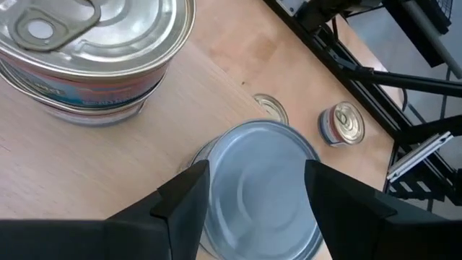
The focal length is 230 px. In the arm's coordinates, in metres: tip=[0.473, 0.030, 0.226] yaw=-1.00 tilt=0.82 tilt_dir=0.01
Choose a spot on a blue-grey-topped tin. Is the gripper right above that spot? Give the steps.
Blue-grey-topped tin: at (260, 188)
Spot straight below the gripper: (238, 176)
Offset right in the picture ≈ 0.013 m
Offset up in the picture ≈ -0.005 m
Picture right, in the arm's axes = (cos(yaw), sin(yaw)) = (cos(-1.00), sin(-1.00)) = (0.540, -0.841)
Picture up, in the arm's axes = (-sin(yaw), cos(yaw)) = (0.841, 0.540)
Move = offset right × picture right + offset up × picture up = 0.013 × (0.540, -0.841) + (-0.005) × (0.841, 0.540) = (0.003, -0.014) m
New position = tip + move = (0.473, 0.030) + (0.003, -0.014) = (0.476, 0.016) m
Length of the move = √(0.003² + (-0.014)²) = 0.014 m
Lined up (within 0.02 m)? 0.014 < 0.02, so yes
